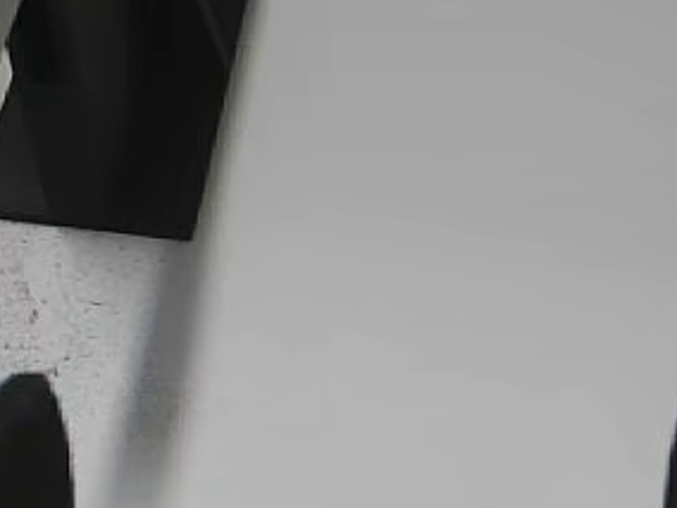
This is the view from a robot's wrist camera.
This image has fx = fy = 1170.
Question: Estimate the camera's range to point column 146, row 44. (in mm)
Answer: 427

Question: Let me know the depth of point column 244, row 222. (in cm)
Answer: 41.5

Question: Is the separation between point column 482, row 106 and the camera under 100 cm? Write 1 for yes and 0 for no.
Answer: 1

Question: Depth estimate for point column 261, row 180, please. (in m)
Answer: 0.426

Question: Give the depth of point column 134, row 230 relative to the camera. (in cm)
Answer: 40.7

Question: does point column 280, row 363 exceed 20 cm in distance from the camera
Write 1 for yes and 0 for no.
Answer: 1

